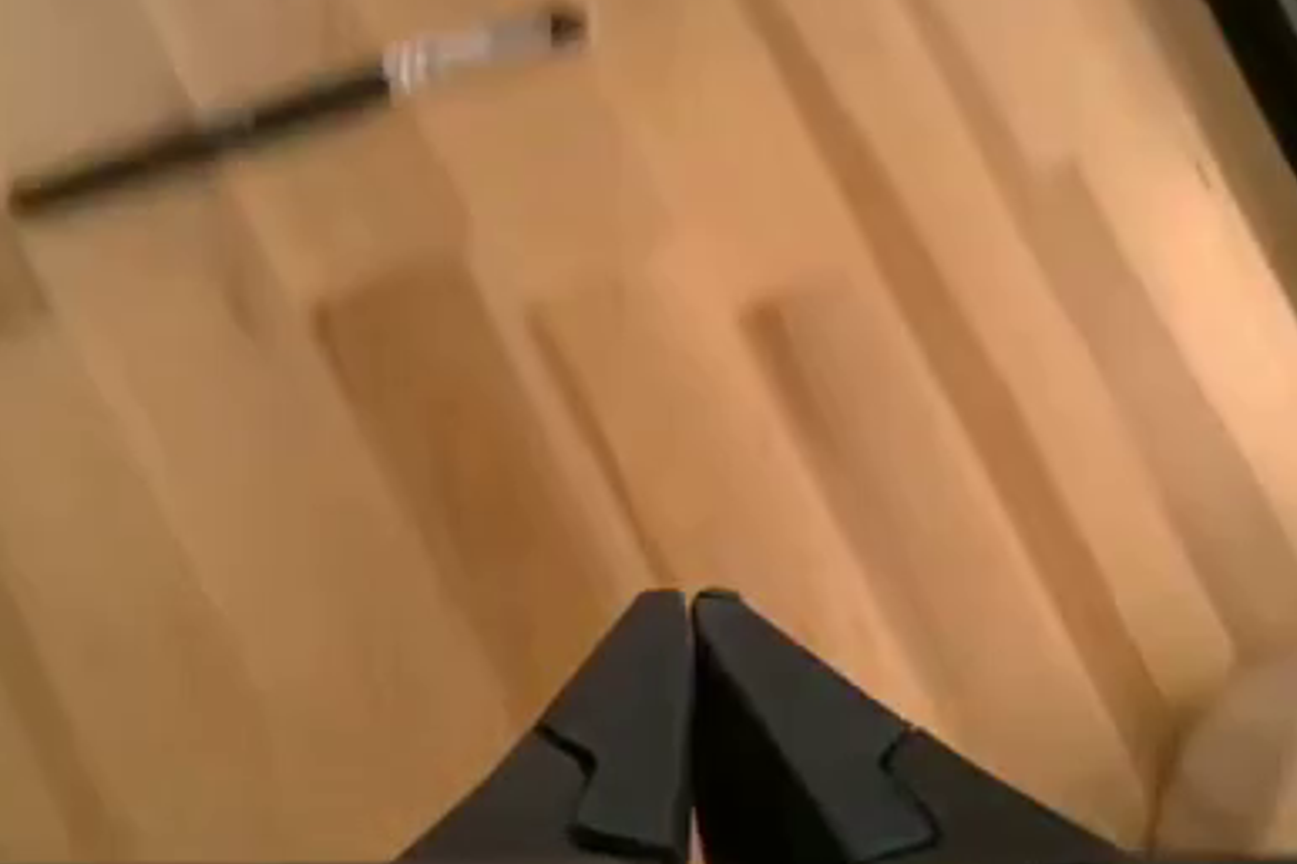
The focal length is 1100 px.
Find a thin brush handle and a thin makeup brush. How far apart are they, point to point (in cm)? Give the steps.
Thin brush handle: at (193, 142), depth ≈ 23.6 cm
Thin makeup brush: at (425, 58), depth ≈ 25.2 cm
Difference in the image plane ≈ 5.3 cm
Depth difference = 25.2 - 23.6 = 1.6 cm
Straight-line distance = √(difference in the image plane² + depth difference²) = √(5.3² + 1.6²) = 5.5 cm
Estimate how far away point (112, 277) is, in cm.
22.8
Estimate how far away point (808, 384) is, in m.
0.27
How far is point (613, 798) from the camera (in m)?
0.07
